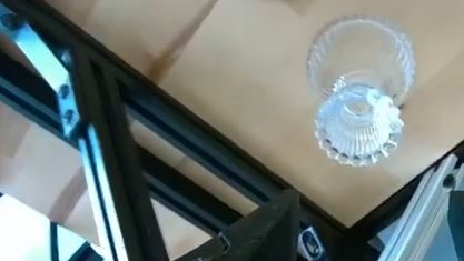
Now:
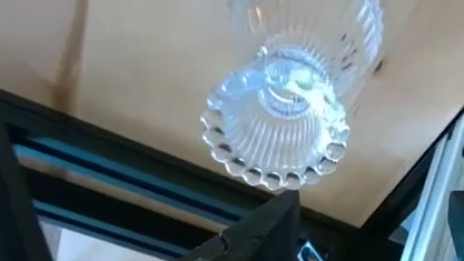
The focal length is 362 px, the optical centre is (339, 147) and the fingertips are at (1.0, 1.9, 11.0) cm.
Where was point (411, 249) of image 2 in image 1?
[388, 252]
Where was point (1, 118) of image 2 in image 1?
[114, 74]
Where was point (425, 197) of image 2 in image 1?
[408, 211]
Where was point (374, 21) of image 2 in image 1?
[409, 77]
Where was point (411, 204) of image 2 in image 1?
[392, 217]
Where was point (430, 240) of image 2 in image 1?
[405, 248]
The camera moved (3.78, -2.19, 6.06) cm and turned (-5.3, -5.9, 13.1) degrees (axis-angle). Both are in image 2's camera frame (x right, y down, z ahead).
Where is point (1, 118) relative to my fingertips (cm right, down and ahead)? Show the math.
In image 1: (114, 74)
Lens distortion: small
With the camera's turn undone = (114, 74) rotated by (5.3, 5.9, -13.1) degrees = (146, 91)
Shift in x = 146 - 1 = 145 px
Pixels from centre = 146 - 339 = -193 px
Depth = (focal length × move right - pixels from centre × move ahead) / shift = (362 × 3.78 - (-193) × 6.06) / 145 = (1368.36 - (-1169.58)) / 145 = 2537.94 / 145 = 17.5 cm
Right of the camera ≈ -16.6 cm
Down from the camera ≈ -1.4 cm
Offset = (right, down, depth) - fingertips = (-16.6, -1.4, 17.5) - (1.0, 1.9, 11.0) = (-17.6, -3.3, 6.5) cm
Between the fingers? no
